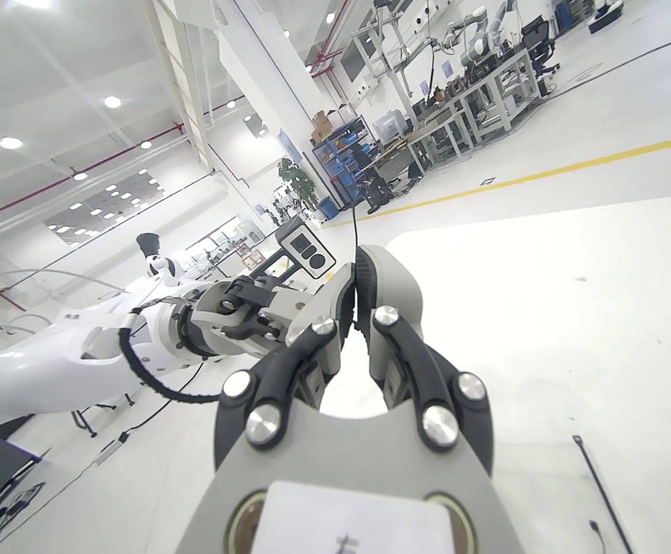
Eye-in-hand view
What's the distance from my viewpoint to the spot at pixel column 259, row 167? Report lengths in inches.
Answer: 253.2in.
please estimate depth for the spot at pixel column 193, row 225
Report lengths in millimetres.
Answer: 6129mm.
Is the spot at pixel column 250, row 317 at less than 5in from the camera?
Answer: No.
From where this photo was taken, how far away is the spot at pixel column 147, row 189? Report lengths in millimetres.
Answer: 5958mm.
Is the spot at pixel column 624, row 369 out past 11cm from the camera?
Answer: Yes.
